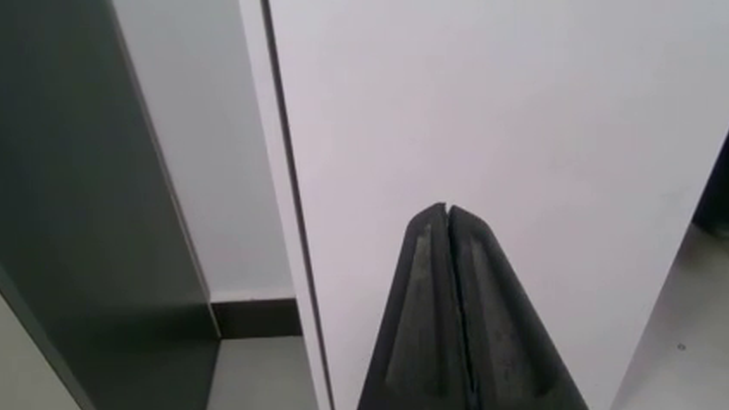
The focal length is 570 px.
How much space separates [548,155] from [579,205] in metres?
0.04

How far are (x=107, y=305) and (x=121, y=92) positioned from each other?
6.20 inches

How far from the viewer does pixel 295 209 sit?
10.64 inches

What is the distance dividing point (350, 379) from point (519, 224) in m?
0.15

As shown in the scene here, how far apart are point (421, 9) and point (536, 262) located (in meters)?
0.15

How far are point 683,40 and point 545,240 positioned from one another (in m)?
0.11

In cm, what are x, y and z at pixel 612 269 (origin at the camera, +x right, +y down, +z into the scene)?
(13.8, 3.6, 29.7)

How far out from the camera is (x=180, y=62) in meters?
0.45

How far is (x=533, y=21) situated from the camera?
21.8cm

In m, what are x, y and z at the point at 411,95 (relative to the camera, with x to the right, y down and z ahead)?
(0.020, -0.045, 0.236)

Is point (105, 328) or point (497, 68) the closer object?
point (497, 68)

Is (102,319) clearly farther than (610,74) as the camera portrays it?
Yes

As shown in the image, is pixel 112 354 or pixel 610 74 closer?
pixel 610 74

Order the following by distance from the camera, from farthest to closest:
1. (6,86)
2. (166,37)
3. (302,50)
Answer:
(166,37) → (6,86) → (302,50)

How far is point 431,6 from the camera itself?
21.4 cm

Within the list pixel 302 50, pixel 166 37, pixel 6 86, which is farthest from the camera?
pixel 166 37

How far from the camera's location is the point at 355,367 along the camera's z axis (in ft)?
1.13

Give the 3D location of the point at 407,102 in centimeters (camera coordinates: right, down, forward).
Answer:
(1.8, -4.3, 23.8)

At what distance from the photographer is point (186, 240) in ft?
1.77

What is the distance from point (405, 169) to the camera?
0.26m

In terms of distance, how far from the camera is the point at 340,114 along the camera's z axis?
23.9 centimetres

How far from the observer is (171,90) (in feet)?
1.53

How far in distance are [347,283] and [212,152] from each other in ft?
0.82
